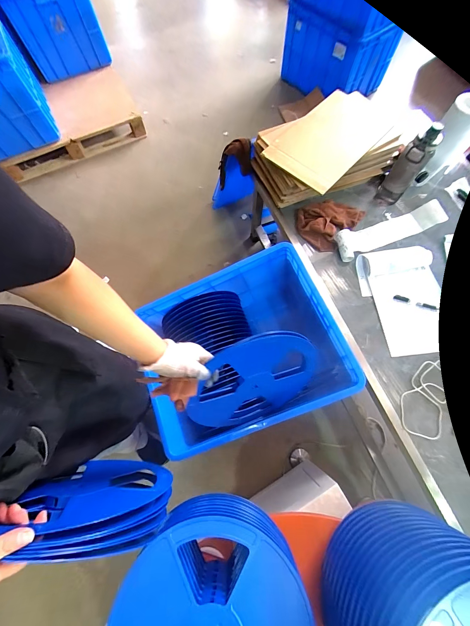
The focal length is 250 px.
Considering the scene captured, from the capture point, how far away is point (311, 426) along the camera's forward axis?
108.1 cm

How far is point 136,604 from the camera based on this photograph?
0.407 m

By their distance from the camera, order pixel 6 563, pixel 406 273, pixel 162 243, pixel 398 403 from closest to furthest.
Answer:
pixel 6 563, pixel 398 403, pixel 406 273, pixel 162 243

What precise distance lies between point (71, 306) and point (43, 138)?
6.040ft

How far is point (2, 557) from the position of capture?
0.925 ft

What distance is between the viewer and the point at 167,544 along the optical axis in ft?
1.428

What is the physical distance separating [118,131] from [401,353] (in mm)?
2038

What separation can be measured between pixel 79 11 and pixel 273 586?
2.673 metres

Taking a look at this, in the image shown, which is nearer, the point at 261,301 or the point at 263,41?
the point at 261,301

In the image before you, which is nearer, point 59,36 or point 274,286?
point 274,286

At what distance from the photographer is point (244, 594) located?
41.1cm

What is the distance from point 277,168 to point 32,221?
77.0 centimetres

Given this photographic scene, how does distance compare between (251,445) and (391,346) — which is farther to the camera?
(251,445)

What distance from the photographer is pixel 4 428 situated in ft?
0.723

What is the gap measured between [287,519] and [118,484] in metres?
0.375

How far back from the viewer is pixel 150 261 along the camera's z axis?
146.4cm

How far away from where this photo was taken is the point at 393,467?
1015mm

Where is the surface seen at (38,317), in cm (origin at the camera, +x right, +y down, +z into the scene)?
(-32.3, 0.7, 41.9)

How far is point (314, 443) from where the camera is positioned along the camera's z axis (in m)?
1.053

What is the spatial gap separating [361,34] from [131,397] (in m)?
1.954

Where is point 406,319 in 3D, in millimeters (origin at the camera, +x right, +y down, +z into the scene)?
(517, 19, 768)

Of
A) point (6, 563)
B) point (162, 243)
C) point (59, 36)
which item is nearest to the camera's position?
point (6, 563)

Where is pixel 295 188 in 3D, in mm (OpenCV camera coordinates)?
(195, -404, 824)
